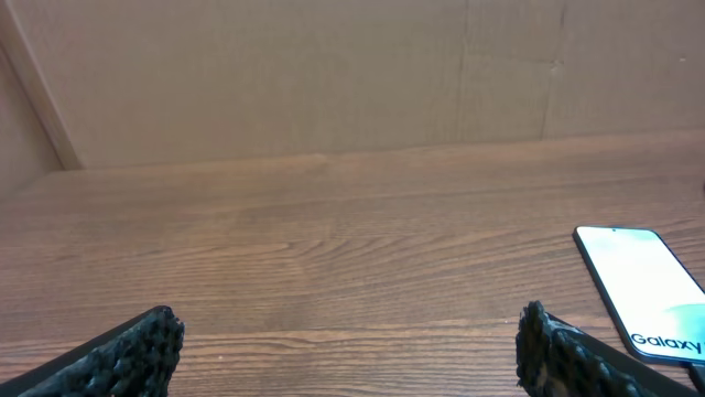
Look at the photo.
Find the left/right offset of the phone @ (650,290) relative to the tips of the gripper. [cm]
Best guess: 24.2 centimetres right.
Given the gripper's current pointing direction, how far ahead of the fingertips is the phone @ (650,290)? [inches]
Around 6.1 inches to go.
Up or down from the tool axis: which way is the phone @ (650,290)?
Shift down.
